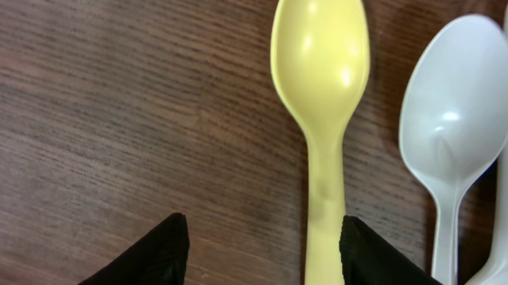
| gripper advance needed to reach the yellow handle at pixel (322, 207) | 20 mm |
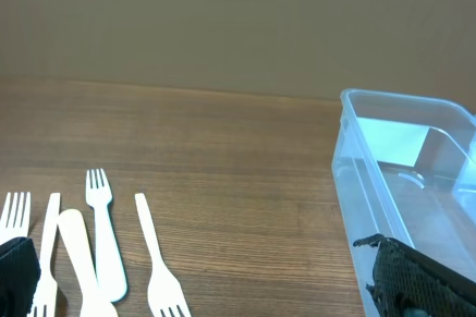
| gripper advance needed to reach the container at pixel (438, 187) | 271 mm |
